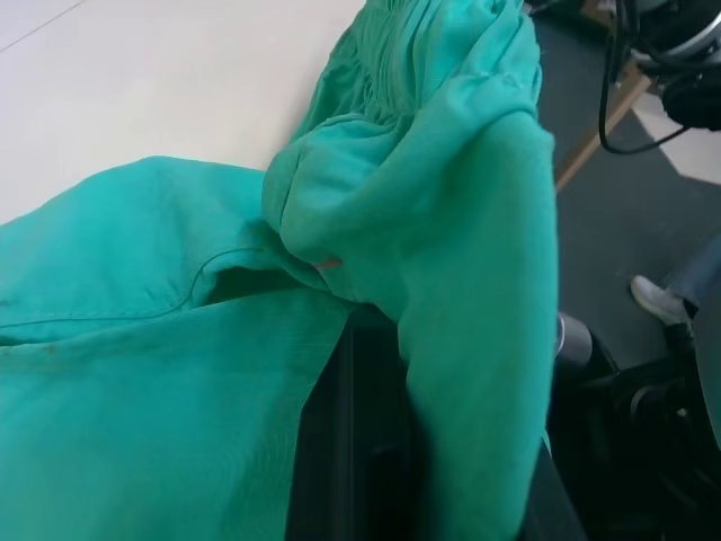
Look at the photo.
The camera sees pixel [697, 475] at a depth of 281 millimetres.
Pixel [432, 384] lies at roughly 65 millimetres from the camera.
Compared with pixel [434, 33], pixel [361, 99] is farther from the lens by 35 millimetres.
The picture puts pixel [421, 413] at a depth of 65 millimetres.
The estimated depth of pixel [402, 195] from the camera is 67 millimetres.
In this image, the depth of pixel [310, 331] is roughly 102 millimetres.
